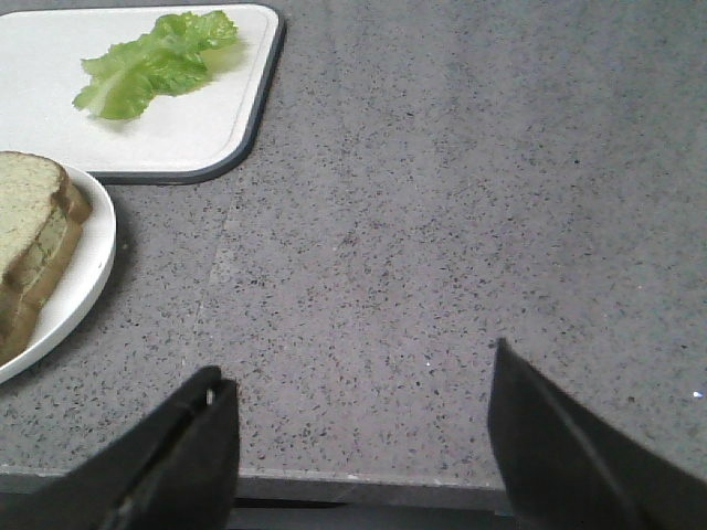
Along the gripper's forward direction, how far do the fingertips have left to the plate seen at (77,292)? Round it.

20 cm

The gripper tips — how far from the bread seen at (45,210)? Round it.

28 cm

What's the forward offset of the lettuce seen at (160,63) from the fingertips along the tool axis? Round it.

38 cm

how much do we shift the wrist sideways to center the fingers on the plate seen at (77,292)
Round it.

Left 17 cm

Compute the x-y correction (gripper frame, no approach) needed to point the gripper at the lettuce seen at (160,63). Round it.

Left 16 cm, up 6 cm

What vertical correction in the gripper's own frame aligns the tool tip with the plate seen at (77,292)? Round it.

Down 7 cm

